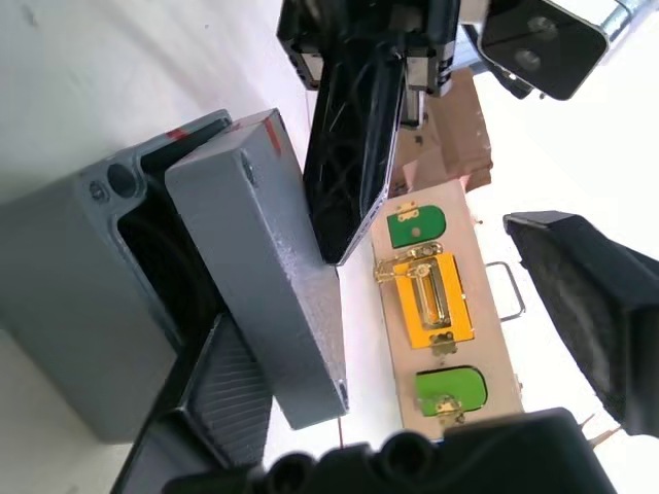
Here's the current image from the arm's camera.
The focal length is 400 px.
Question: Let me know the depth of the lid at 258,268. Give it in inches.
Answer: 3.1

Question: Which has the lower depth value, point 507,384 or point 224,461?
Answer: point 224,461

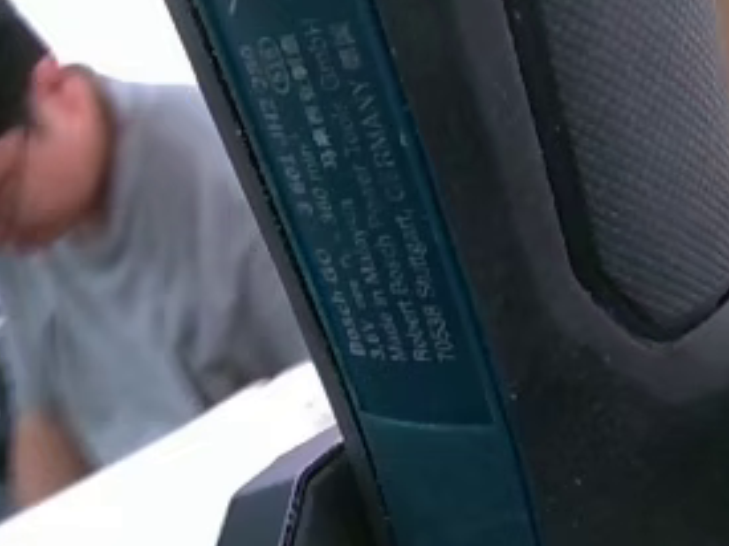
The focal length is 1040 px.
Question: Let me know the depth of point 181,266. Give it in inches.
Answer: 37.4

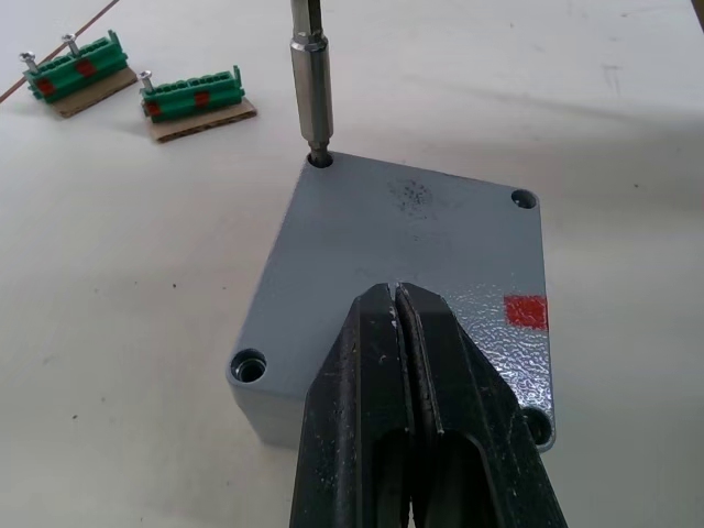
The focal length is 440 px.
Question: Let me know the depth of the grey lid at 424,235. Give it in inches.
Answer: 4.6

